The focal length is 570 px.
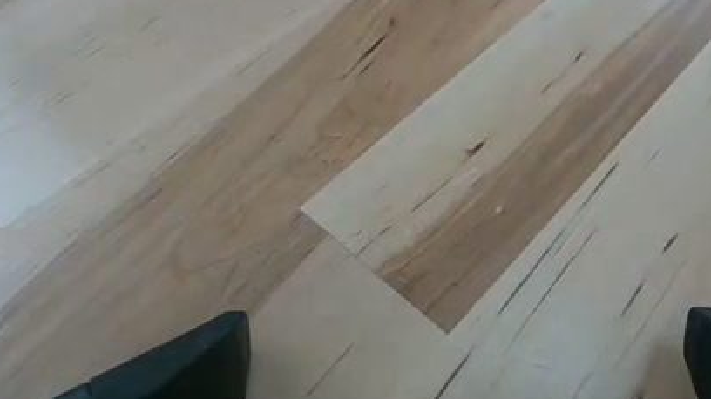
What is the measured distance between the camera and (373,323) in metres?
0.12

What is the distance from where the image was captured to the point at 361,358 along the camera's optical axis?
11.3 cm

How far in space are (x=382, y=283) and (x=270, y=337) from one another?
26 mm

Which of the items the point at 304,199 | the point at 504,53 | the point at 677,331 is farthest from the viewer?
the point at 504,53

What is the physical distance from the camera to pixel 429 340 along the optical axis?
0.11m

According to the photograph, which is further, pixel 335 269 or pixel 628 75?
pixel 628 75

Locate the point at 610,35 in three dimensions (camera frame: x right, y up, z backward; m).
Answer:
(0.073, 0.047, -0.158)

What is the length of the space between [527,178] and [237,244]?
2.73 inches

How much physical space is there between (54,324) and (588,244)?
4.55 inches

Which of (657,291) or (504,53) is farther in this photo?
(504,53)

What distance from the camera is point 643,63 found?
15.2 cm

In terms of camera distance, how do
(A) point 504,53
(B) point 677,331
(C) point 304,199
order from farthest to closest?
(A) point 504,53, (C) point 304,199, (B) point 677,331

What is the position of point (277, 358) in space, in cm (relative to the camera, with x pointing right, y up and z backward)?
(-1.5, -3.2, -11.4)

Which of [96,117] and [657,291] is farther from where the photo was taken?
[96,117]

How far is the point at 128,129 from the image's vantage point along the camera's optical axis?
0.486 ft

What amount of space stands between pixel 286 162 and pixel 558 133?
68mm

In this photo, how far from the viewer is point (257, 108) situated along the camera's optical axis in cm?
15.0

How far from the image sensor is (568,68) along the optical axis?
0.15 m

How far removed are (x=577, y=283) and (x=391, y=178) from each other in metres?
0.05

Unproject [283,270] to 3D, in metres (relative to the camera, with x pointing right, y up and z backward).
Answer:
(-0.015, -0.016, -0.125)

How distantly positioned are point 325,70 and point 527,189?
6.3cm

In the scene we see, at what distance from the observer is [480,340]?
0.371 ft

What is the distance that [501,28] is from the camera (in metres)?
0.16
